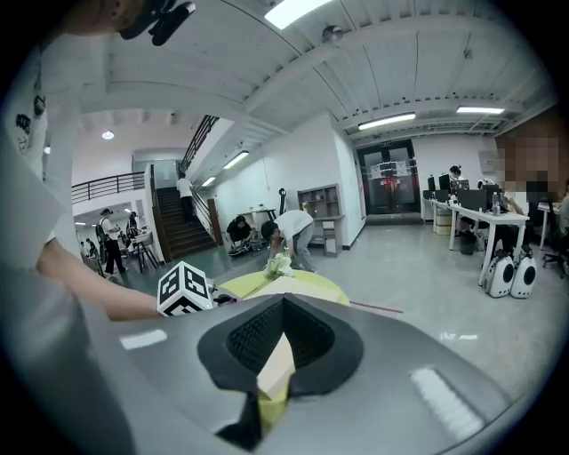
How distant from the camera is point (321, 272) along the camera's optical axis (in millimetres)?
1924

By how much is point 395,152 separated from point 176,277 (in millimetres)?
5362

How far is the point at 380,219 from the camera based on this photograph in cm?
396.3

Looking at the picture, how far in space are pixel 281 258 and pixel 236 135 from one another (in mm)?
3170

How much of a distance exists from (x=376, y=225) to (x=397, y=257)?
246.9cm

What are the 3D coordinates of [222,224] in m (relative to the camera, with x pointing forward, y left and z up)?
(5.562, 2.740, 0.140)

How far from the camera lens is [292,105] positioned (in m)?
1.924

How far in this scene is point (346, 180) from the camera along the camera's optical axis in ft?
8.169

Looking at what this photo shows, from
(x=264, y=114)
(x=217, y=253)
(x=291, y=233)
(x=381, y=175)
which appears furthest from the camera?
(x=381, y=175)

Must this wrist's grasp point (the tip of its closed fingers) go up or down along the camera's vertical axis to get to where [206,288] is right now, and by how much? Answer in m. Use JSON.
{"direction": "down", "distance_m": 0.060}

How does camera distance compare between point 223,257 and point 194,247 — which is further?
point 194,247

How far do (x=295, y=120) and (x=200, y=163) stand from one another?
2.677 meters

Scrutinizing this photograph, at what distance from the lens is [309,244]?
308.3 cm

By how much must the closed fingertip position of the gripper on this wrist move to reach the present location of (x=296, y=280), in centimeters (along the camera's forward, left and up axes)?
(37.5, -4.8, -14.4)

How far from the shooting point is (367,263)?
1.875 meters

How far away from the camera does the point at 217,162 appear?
3.791m

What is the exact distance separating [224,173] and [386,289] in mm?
5577

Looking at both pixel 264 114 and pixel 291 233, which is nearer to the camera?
pixel 291 233

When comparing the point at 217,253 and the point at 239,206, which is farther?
the point at 239,206

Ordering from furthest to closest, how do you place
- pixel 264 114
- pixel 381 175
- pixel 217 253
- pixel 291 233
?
1. pixel 381 175
2. pixel 217 253
3. pixel 264 114
4. pixel 291 233

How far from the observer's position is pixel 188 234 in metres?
3.339

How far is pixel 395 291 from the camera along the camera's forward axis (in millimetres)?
1155

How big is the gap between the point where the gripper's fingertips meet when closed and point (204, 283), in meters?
0.196

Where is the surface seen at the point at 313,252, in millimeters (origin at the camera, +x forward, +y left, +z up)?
(2721, -577, -523)

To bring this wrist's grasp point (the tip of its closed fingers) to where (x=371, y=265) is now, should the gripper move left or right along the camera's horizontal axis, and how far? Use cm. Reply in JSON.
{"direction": "right", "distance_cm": 130.7}

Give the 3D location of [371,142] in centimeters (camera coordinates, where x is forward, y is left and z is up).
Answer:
(326.0, -258.7, 257.0)

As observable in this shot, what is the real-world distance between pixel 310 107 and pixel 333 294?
2989 mm
